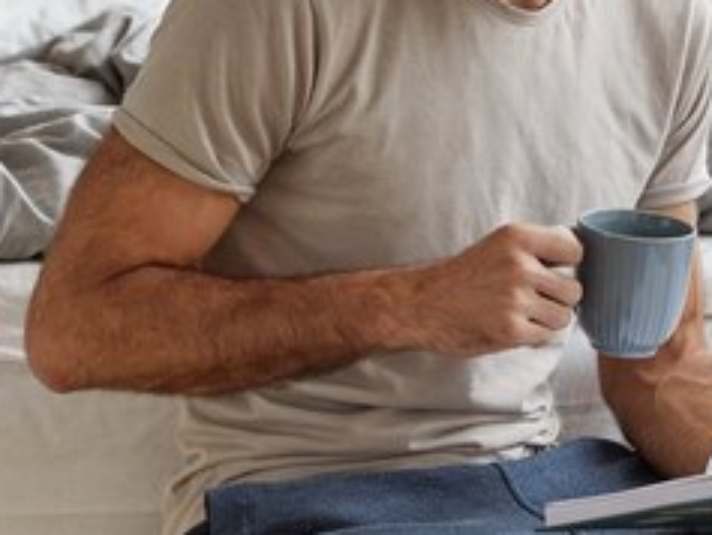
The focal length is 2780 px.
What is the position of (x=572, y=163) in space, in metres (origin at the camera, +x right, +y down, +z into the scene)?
(0.17, -0.08, 2.20)

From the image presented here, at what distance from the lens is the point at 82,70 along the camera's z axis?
10.4 ft

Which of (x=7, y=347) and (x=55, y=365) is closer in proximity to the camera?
(x=55, y=365)

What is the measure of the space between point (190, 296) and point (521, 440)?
0.36 m

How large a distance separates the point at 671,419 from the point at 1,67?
1155 millimetres

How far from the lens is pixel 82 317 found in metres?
2.07

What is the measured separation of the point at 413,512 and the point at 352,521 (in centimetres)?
5

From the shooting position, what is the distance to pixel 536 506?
2224mm

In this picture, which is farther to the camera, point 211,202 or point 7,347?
point 7,347

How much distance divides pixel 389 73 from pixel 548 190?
0.56 ft

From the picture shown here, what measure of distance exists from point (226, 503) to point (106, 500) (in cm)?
43

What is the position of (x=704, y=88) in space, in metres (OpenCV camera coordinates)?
(0.29, -0.15, 2.30)

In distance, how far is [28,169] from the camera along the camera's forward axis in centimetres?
267

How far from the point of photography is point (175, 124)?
80.7 inches

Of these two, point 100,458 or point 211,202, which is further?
point 100,458

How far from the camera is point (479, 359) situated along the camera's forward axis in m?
2.22

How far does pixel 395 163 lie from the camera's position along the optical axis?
2128 mm

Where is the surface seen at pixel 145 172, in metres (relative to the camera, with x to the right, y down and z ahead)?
(-0.15, -0.07, 2.06)

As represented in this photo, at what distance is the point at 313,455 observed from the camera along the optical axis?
220 centimetres

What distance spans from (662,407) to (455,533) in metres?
0.24

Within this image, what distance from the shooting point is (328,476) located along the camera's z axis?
2182 mm
